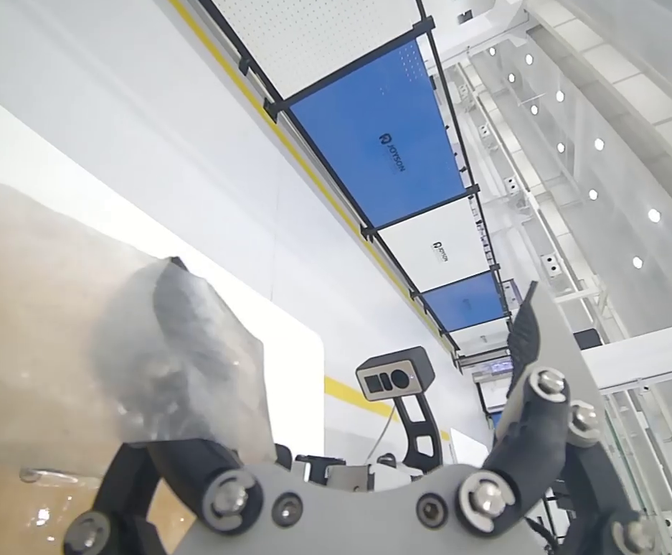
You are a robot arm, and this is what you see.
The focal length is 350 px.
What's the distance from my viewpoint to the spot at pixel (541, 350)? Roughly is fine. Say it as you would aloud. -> Nine centimetres.
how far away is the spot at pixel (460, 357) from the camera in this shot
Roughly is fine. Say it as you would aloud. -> Five hundred sixty-three centimetres.
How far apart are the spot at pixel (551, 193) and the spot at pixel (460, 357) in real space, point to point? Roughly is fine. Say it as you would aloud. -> Three hundred twenty centimetres.
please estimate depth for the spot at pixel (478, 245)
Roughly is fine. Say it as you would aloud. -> Three hundred seventy centimetres.
